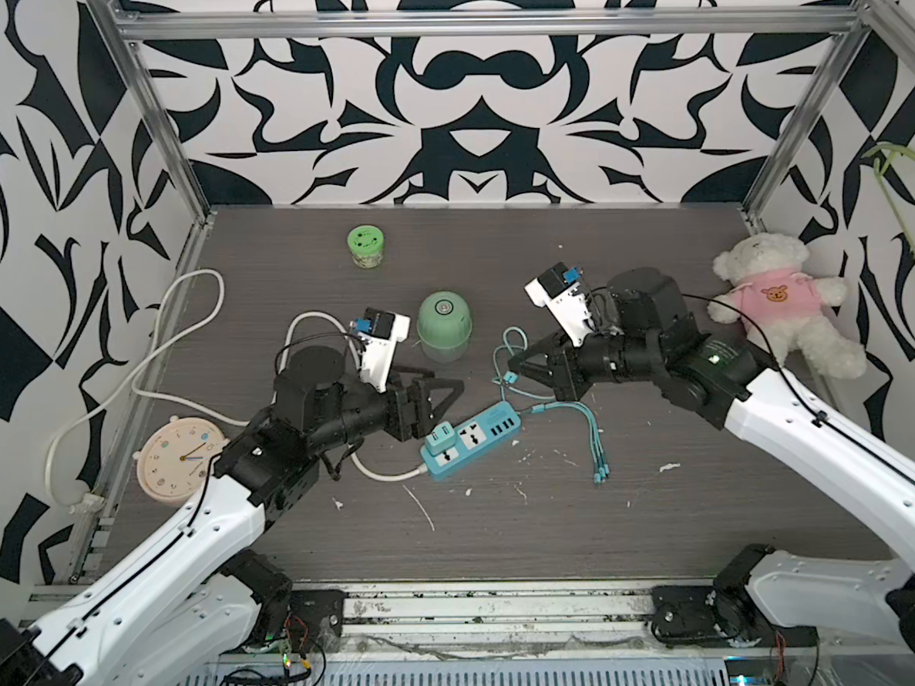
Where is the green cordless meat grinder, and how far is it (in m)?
(445, 324), 0.924 m
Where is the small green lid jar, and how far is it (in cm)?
(364, 241), 109.8 cm
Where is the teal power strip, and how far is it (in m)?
(491, 425), 0.894 m
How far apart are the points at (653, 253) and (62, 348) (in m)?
1.00
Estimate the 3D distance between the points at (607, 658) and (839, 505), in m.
0.41
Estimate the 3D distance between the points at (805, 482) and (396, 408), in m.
0.39
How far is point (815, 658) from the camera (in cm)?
71.9
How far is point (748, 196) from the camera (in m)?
1.25
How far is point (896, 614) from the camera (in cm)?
47.1
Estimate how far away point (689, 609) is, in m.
0.76
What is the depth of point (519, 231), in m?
1.25
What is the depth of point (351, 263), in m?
1.11
